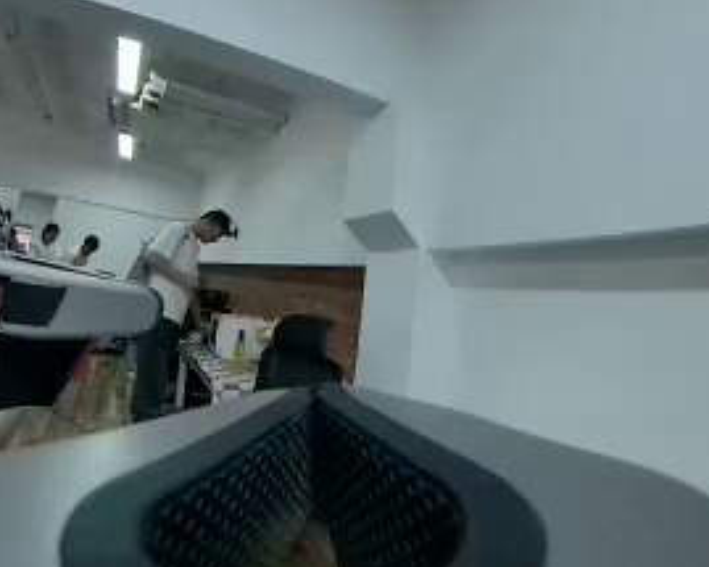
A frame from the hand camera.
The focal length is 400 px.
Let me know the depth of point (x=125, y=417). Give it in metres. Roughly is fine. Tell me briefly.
The z-distance from the camera to point (x=125, y=417) is 3.02 metres.

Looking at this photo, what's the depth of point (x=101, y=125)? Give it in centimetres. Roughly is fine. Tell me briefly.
Point (x=101, y=125) has a depth from the camera of 553 centimetres.

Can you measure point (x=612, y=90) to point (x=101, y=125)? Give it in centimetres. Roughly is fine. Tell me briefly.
The actual distance between point (x=612, y=90) and point (x=101, y=125) is close to 706 centimetres.

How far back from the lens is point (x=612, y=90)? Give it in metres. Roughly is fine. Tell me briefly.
From the viewpoint of this photo, point (x=612, y=90) is 0.99 metres away.

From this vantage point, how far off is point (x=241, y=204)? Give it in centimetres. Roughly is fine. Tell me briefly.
Along the camera's viewing axis, point (x=241, y=204) is 442 centimetres out.

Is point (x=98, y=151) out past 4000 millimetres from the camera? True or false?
True.

